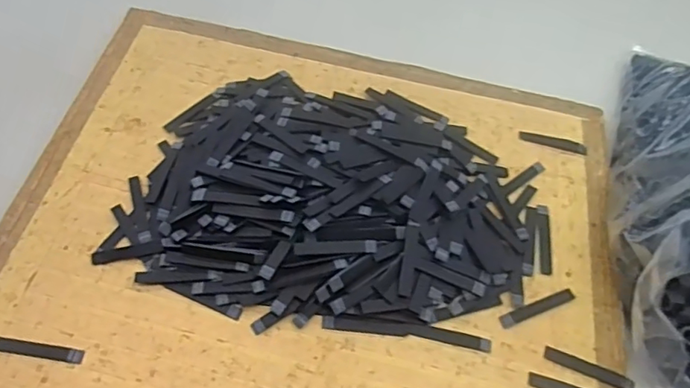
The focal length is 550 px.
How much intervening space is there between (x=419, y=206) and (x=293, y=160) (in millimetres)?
103

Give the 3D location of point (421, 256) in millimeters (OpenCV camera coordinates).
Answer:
(56, 46, 412)

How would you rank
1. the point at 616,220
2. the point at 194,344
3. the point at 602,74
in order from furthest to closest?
1. the point at 602,74
2. the point at 616,220
3. the point at 194,344

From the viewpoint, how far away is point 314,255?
399 mm

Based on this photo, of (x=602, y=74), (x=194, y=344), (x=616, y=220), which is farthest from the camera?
(x=602, y=74)

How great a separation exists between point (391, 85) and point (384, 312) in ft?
0.71

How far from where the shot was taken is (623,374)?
1.311 ft

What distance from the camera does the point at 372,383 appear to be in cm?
37.5

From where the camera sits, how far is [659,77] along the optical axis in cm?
52.5

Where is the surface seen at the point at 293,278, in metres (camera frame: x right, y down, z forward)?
(-0.037, 0.060, 0.393)

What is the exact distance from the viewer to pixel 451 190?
440 mm

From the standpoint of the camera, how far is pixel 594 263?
44.0 centimetres

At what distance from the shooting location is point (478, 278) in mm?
414

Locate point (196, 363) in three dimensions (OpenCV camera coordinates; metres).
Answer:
(-0.100, 0.114, 0.366)

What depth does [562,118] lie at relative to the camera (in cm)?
51.5

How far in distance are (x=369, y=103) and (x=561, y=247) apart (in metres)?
0.20

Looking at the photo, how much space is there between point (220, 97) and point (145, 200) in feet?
0.38

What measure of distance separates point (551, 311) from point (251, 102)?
0.936 ft

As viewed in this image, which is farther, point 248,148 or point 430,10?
point 430,10

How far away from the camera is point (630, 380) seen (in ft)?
1.29

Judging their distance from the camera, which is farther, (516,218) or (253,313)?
(516,218)

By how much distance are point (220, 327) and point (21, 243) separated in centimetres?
16.5

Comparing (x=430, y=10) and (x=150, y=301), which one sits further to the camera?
(x=430, y=10)
